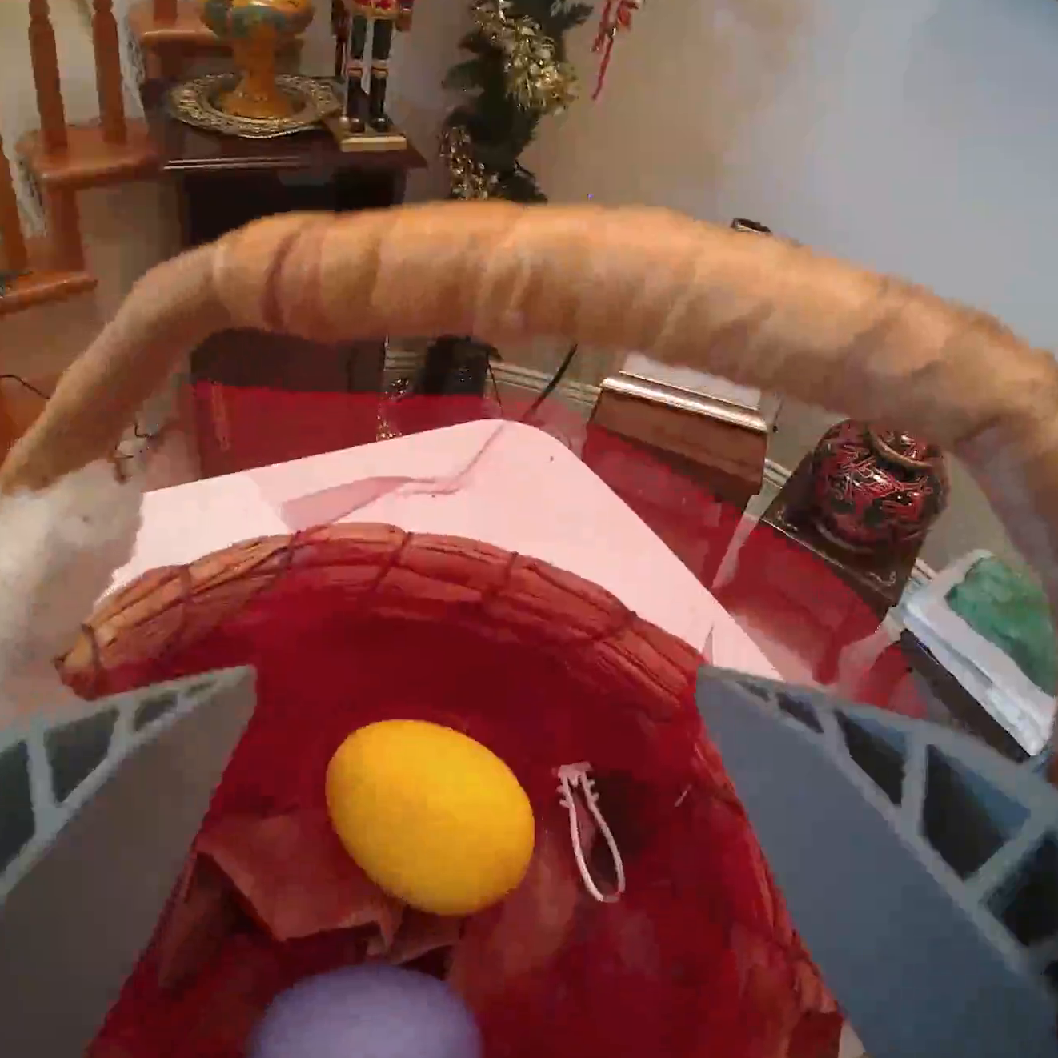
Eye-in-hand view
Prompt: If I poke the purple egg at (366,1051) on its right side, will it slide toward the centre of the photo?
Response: no

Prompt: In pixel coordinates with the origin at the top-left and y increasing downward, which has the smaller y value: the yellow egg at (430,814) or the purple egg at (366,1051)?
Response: the yellow egg

